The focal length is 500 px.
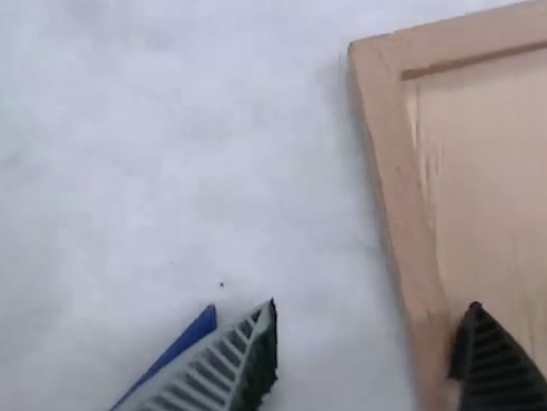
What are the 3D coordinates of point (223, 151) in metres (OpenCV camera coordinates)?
(-0.012, -0.013, 0.125)

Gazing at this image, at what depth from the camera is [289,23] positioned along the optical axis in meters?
0.122

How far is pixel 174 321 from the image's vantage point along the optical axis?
0.128m

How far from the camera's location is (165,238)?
126 mm

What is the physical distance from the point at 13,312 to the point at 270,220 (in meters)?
0.068

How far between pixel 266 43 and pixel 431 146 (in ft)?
0.154

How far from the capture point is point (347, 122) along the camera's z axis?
12.5 cm

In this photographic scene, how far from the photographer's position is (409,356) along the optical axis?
12.4 cm

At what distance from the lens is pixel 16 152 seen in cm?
12.8

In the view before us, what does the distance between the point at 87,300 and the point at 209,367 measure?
0.045 m

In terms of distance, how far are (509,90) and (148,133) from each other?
0.291 ft

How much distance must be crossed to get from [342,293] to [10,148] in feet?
0.291

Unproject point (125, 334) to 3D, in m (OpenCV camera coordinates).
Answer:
(-0.037, 0.033, 0.128)

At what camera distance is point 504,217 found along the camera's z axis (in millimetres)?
122

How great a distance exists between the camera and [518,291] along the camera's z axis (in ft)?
0.403

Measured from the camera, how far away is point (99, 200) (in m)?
0.127

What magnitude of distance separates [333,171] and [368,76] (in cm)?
2.4

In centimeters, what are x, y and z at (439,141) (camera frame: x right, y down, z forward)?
(4.1, -1.6, 12.3)
